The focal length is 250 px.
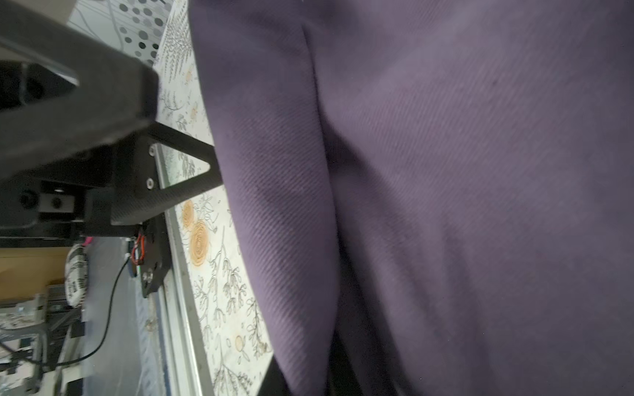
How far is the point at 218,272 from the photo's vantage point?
7.75 inches

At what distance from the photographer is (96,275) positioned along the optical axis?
550mm

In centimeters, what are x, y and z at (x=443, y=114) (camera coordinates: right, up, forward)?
(3.6, 2.2, 7.1)

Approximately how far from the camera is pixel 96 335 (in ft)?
1.55

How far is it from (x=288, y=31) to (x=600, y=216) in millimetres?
116

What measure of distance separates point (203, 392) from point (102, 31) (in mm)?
550

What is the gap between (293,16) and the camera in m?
0.11

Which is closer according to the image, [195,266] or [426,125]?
[426,125]

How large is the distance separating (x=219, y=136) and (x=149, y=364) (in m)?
0.30

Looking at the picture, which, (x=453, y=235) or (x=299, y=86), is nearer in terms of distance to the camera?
(x=453, y=235)

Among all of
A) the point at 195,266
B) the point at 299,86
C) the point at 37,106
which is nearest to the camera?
the point at 37,106

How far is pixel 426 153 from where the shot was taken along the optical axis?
7.5 centimetres

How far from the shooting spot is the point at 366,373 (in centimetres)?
8.8

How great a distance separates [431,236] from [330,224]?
3.2 cm

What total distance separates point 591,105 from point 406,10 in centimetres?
5.7

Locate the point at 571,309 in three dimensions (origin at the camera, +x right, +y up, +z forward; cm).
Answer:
(6.0, -2.4, 6.0)

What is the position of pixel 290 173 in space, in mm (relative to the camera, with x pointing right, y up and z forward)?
(-9, 8, 83)

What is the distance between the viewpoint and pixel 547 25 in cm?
6.0

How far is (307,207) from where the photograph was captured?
0.271 ft

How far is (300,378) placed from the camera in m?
0.07

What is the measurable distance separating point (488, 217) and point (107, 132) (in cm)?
10.3

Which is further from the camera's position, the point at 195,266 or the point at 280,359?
the point at 195,266

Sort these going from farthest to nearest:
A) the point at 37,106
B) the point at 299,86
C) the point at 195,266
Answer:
the point at 195,266
the point at 299,86
the point at 37,106
